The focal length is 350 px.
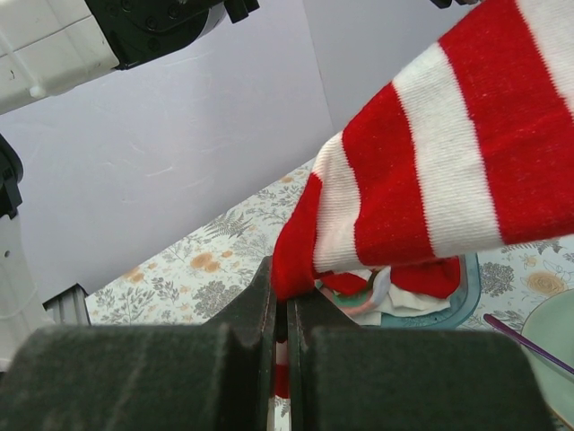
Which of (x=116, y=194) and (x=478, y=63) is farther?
(x=116, y=194)

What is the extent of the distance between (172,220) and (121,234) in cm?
11.3

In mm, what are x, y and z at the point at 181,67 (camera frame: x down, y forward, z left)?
(-310, 717, 217)

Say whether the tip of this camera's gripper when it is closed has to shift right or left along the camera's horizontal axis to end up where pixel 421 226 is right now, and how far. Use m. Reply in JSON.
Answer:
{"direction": "right", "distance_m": 0.035}

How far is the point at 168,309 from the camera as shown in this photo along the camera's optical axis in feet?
2.01

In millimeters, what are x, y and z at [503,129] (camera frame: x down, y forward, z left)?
(-21, 84, -52)

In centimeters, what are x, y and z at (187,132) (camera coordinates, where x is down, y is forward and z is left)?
(-18.9, 76.7, 21.7)

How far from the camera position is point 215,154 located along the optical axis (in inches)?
32.23

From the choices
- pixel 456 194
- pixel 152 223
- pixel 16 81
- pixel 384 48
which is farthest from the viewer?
pixel 152 223

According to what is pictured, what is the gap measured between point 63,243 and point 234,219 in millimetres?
348

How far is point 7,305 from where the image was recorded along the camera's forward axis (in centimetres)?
35.4

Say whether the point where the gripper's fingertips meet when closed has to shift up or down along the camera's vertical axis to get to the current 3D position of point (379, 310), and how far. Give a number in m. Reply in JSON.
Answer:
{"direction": "down", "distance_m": 0.100}

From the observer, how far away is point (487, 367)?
1.23 inches

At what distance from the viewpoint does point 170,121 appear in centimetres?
74.0

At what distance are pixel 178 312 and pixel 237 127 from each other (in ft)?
1.46

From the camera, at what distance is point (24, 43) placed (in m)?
0.20

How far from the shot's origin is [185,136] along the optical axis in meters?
0.77

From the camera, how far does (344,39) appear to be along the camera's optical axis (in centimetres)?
78.6

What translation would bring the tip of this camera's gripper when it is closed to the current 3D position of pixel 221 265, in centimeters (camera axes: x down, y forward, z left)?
(6.8, 51.9, 12.2)

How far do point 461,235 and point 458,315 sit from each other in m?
0.32

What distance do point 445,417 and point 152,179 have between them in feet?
2.62

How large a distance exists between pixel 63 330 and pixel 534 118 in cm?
9.7

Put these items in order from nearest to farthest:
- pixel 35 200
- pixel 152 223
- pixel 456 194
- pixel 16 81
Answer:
pixel 456 194 → pixel 16 81 → pixel 35 200 → pixel 152 223

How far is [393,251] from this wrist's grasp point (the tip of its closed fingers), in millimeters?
64

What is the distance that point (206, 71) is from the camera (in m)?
0.75

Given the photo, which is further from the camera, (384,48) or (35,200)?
(384,48)

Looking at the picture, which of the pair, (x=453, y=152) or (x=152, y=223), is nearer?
(x=453, y=152)
